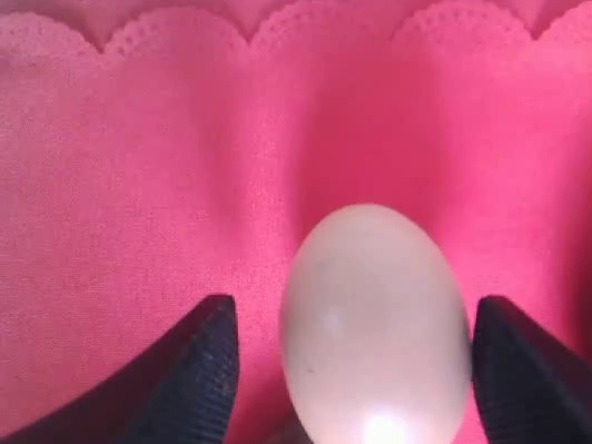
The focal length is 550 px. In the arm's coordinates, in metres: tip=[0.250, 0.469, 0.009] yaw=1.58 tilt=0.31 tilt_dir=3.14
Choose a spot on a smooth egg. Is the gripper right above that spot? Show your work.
Smooth egg: at (374, 336)
Spot straight below the gripper: (361, 335)
Gap right in the image ≈ 0.002 m
Gap up in the image ≈ 0.006 m
Image right, in the arm's axes = (cos(yaw), sin(yaw)) = (cos(1.58), sin(1.58)) = (-0.009, 1.000)
Image up, in the arm's axes = (-sin(yaw), cos(yaw)) = (-1.000, -0.009)
Move = gap right × image right + gap up × image up = 0.002 × (-0.009, 1.000) + 0.006 × (-1.000, -0.009) = (-0.006, 0.002) m
Target = tip + move = (0.250, 0.469) + (-0.006, 0.002) = (0.244, 0.471) m
Distance to move = √((-0.006)² + 0.002²) = 0.006 m
Lined up (within 0.02 m)? 0.006 < 0.02, so yes
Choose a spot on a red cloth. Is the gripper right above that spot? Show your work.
Red cloth: at (453, 81)
Spot straight below the gripper: (361, 335)
Gap right in the image ≈ 0.024 m
Gap up in the image ≈ 0.060 m
Image right, in the arm's axes = (cos(yaw), sin(yaw)) = (cos(1.58), sin(1.58)) = (-0.009, 1.000)
Image up, in the arm's axes = (-sin(yaw), cos(yaw)) = (-1.000, -0.009)
Move = gap right × image right + gap up × image up = 0.024 × (-0.009, 1.000) + 0.060 × (-1.000, -0.009) = (-0.060, 0.023) m
Target = tip + move = (0.250, 0.469) + (-0.060, 0.023) = (0.190, 0.492) m
Distance to move = √((-0.060)² + 0.023²) = 0.064 m
Lined up (within 0.02 m)? 0.064 ≥ 0.02, so no
